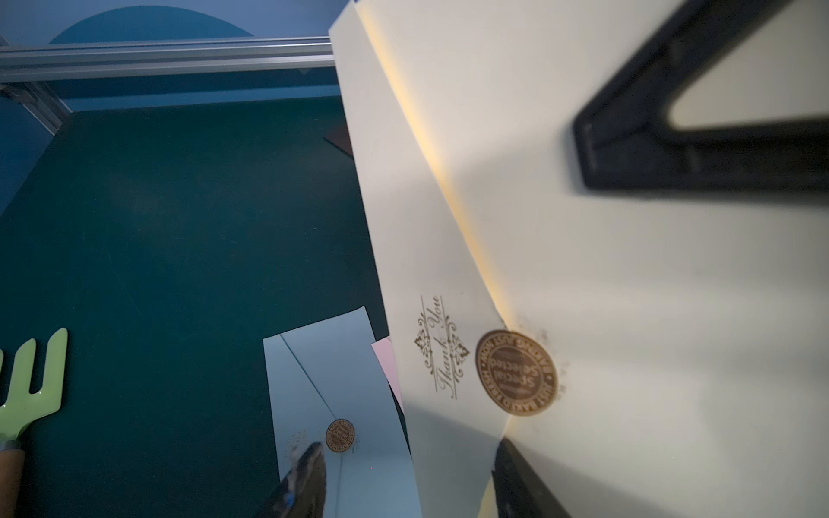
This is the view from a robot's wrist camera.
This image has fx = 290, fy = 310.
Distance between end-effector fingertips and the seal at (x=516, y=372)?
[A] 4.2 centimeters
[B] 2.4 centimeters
[A] 4.2 centimeters

